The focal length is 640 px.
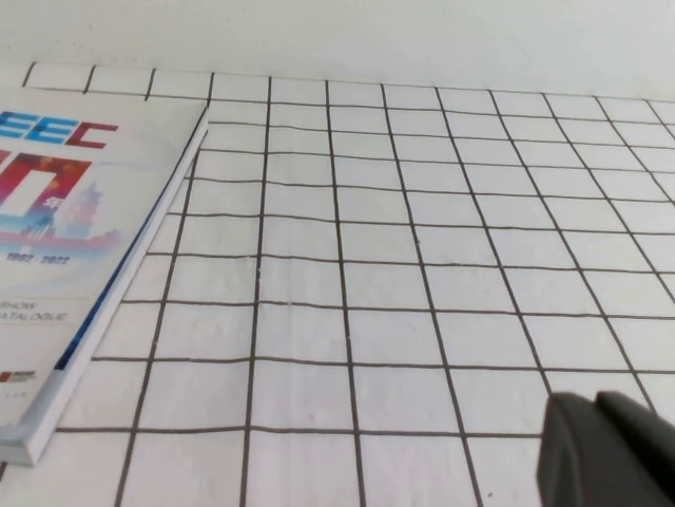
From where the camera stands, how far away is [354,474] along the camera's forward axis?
0.27 meters

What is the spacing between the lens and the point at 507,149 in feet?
1.63

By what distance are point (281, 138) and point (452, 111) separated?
15.5 cm

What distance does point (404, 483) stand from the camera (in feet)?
0.88

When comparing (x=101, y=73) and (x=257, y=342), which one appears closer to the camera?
(x=257, y=342)

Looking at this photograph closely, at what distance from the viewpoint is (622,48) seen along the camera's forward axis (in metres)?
0.56

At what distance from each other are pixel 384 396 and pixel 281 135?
9.67 inches

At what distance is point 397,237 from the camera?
15.66 inches

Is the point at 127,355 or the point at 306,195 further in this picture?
the point at 306,195

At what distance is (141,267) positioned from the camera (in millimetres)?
354

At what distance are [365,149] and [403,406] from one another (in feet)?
0.77

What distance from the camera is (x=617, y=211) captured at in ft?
1.46

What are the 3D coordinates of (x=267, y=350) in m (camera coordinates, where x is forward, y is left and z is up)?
(0.316, 0.034, -0.041)

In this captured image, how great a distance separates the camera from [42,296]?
0.32 m

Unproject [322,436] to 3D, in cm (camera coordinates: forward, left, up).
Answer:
(28.1, 0.6, -7.4)

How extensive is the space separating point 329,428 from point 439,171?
0.783ft

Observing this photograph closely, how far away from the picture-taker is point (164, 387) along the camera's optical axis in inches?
11.55

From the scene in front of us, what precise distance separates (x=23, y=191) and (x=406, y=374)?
9.91 inches

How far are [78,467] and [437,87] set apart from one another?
17.14 inches

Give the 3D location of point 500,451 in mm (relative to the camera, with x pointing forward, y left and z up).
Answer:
(286, -73, -82)
